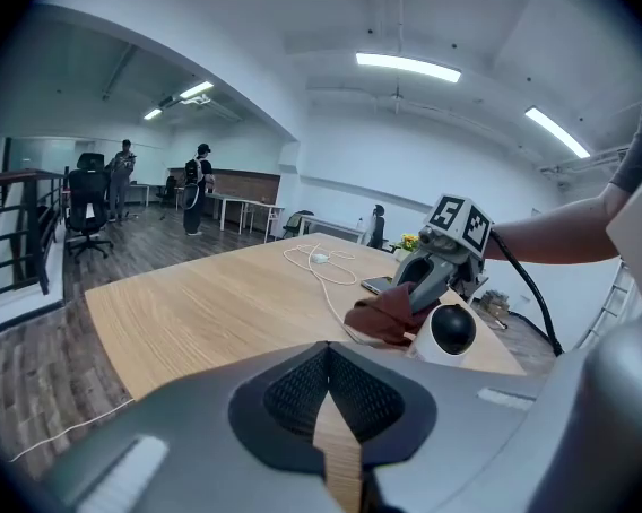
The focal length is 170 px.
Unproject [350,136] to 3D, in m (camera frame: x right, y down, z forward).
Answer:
(0.550, -2.280, 2.813)

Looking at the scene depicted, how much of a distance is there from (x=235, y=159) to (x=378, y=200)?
3541 millimetres

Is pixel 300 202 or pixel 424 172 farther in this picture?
pixel 300 202

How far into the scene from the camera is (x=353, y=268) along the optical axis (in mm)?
606

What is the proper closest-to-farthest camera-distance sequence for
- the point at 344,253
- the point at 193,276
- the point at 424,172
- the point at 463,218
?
the point at 463,218 < the point at 193,276 < the point at 344,253 < the point at 424,172

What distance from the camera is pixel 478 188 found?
7.363 feet

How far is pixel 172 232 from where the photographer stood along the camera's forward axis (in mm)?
2630

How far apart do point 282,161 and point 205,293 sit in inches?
140.62

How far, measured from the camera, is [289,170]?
3273 mm

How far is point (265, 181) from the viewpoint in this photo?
3.585 meters

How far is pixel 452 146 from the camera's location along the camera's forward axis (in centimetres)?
225.4

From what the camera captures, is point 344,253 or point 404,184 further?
point 404,184

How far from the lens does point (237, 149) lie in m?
3.626

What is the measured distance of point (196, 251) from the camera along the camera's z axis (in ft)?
7.114

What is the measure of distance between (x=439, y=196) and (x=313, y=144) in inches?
101.02

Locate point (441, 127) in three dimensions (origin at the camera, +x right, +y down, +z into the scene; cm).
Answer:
(214.2, -235.5, 223.7)

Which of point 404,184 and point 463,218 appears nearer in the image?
point 463,218

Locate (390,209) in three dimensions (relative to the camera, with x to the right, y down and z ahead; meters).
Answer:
(1.267, -0.866, 2.927)

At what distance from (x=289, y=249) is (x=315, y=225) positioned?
280.8 cm

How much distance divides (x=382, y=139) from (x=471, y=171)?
1.718 meters

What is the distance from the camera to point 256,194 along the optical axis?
3718mm

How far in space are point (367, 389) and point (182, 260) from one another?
2.502 m

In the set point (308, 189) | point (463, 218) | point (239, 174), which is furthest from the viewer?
point (239, 174)
